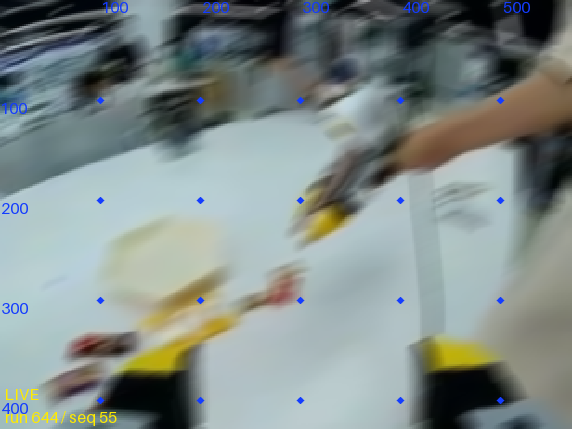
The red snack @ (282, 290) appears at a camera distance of 17 inches.
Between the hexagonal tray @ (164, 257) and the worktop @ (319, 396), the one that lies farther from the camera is the hexagonal tray.
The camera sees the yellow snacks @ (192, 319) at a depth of 15 inches.
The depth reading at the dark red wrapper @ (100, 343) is 13 inches.
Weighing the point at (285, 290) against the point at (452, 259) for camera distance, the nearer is the point at (285, 290).
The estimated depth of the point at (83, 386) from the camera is 11 inches.
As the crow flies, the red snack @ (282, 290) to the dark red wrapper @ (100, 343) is 11 inches.
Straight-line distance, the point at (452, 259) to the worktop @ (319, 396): 15 inches.
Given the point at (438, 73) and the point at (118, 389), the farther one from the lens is the point at (438, 73).
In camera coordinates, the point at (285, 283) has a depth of 17 inches.
